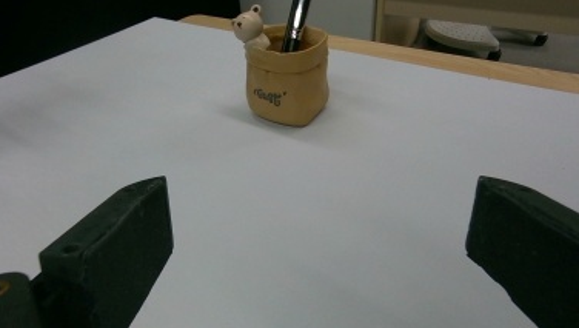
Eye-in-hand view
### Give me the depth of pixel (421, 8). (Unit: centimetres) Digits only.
135.6

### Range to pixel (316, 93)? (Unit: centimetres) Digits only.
31.9

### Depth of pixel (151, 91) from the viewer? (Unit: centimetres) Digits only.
42.2

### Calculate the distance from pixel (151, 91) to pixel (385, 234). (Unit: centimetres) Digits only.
33.9

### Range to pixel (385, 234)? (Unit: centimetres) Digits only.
22.7

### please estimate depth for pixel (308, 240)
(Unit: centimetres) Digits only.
22.9

